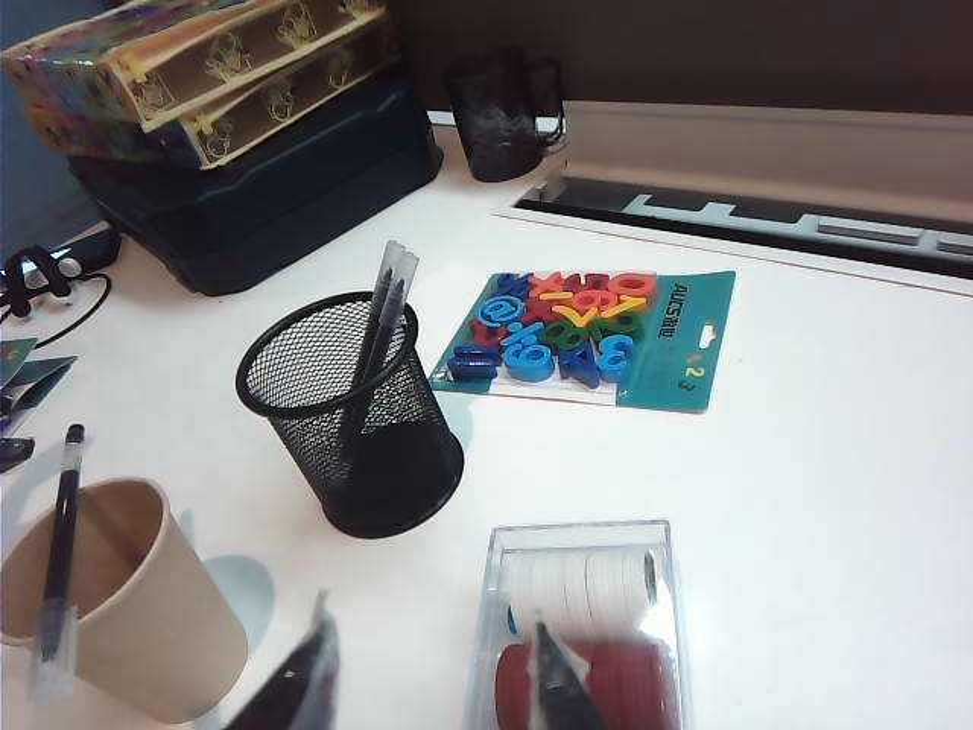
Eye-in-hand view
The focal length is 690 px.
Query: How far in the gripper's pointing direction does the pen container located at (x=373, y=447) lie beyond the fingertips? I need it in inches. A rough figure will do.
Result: 8 inches
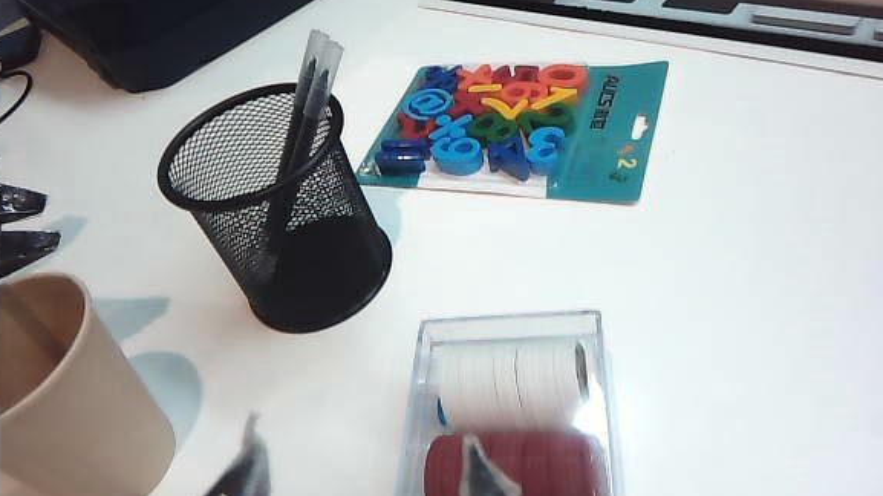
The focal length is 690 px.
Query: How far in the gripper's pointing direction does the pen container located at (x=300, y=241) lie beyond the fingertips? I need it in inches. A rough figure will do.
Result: 8 inches
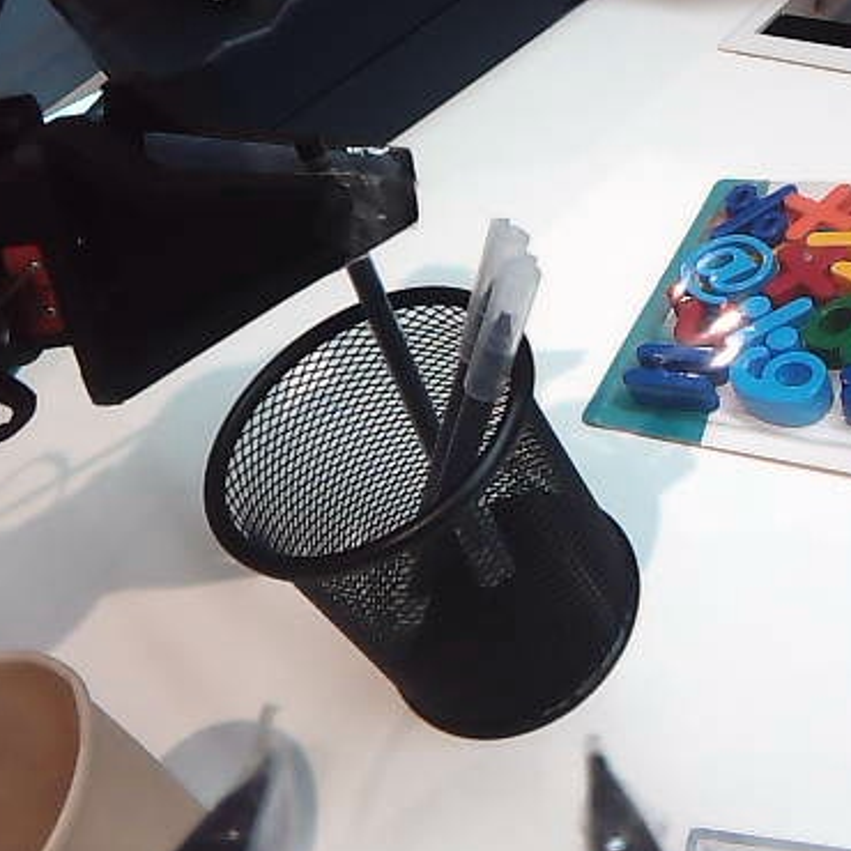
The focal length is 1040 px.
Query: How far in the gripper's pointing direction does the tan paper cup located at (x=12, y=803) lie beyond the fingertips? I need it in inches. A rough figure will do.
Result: 4 inches
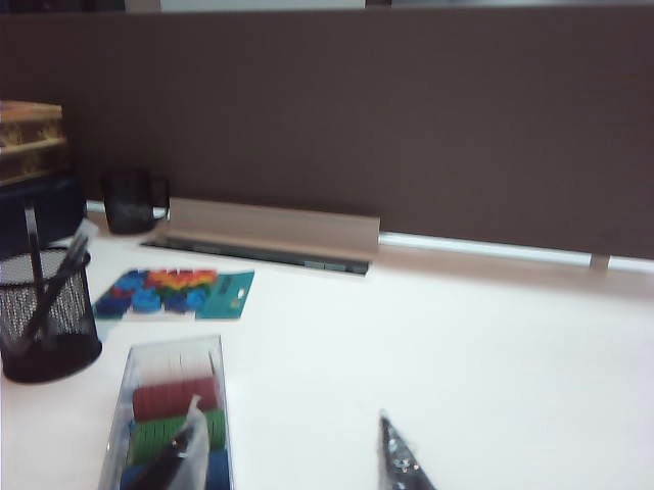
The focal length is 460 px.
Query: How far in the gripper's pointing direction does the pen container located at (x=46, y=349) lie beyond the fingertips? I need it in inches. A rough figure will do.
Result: 9 inches
